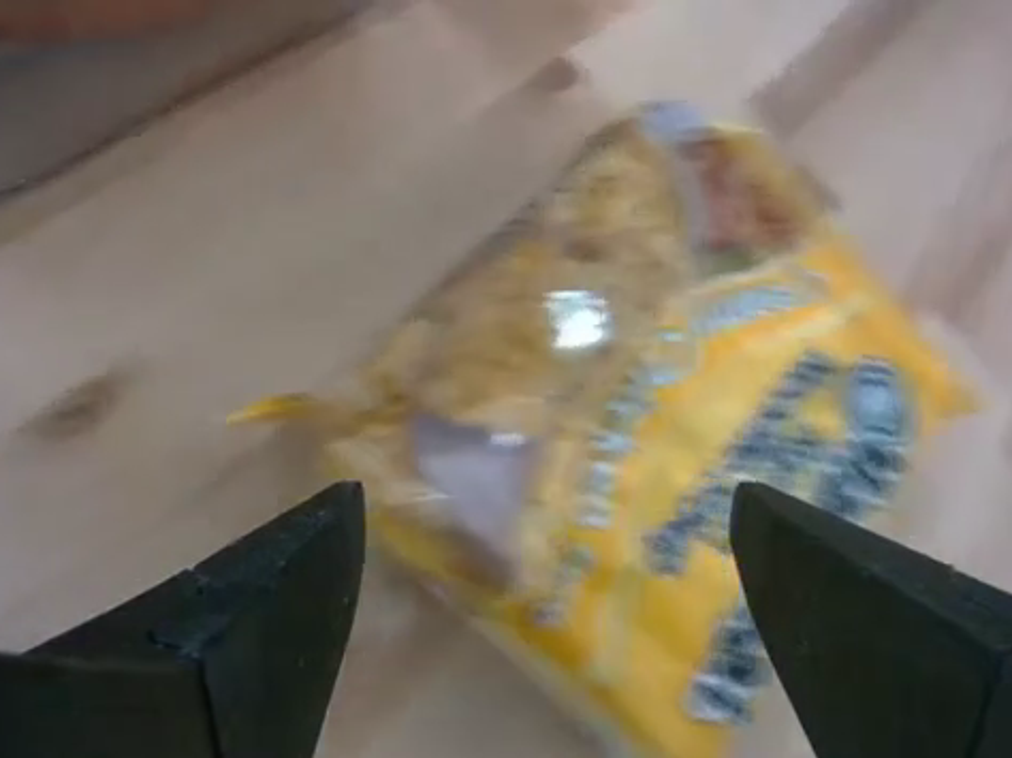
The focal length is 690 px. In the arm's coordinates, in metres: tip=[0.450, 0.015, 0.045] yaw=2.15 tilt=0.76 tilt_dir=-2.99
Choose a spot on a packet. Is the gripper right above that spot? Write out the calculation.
Packet: at (656, 447)
Spot straight below the gripper: (521, 521)
Error right in the picture ≈ 0.028 m
Error up in the picture ≈ 0.015 m
Picture right, in the arm's axes = (cos(yaw), sin(yaw)) = (cos(2.15), sin(2.15)) = (-0.547, 0.837)
Picture up, in the arm's axes = (-sin(yaw), cos(yaw)) = (-0.837, -0.547)
Move = error right · picture right + error up · picture up = 0.028 · (-0.547, 0.837) + 0.015 · (-0.837, -0.547) = (-0.028, 0.015) m
Goal = tip + move = (0.450, 0.015) + (-0.028, 0.015) = (0.422, 0.030) m
Distance to move = √((-0.028)² + 0.015²) = 0.032 m
Lined up (within 0.02 m)? 0.032 ≥ 0.02, so no
